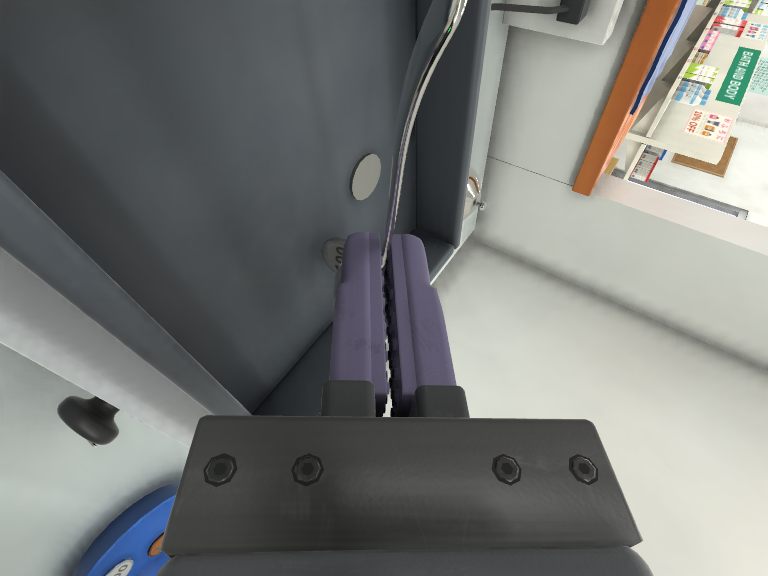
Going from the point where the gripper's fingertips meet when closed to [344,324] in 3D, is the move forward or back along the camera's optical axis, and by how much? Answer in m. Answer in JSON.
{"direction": "back", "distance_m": 0.034}

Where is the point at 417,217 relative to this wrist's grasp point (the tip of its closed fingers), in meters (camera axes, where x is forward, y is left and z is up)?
(0.134, -0.022, 0.035)

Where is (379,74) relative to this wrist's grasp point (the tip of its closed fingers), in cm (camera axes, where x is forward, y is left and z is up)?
(4.0, 0.1, 7.8)

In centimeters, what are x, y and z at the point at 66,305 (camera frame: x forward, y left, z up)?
(11.4, 8.9, -0.5)

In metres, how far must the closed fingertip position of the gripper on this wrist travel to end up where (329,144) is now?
0.061

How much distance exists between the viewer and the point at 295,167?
0.153 metres

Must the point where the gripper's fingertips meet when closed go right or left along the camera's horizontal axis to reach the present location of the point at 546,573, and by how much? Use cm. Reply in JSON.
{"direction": "right", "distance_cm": 2.2}

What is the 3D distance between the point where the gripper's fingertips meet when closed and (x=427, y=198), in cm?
12.6

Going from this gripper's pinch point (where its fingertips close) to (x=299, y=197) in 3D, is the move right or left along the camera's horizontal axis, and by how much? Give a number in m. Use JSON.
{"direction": "left", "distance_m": 0.033}

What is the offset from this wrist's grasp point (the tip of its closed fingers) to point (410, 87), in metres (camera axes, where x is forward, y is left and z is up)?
(-0.064, -0.005, 0.021)

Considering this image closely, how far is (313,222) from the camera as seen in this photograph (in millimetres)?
178

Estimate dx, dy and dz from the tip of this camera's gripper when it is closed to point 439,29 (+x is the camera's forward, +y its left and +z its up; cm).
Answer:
(-7.5, -0.8, 2.4)

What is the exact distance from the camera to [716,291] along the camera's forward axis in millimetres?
563

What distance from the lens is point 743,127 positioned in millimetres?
5565

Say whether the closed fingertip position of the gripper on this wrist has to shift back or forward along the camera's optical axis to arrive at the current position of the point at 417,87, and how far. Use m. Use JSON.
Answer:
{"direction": "back", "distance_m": 0.066}

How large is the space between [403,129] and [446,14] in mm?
21

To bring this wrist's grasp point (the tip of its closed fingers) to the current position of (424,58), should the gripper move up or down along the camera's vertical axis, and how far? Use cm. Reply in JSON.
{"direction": "up", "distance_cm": 2.2}

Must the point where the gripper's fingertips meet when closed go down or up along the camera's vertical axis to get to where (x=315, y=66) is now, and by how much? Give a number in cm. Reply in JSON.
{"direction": "up", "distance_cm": 6.4}
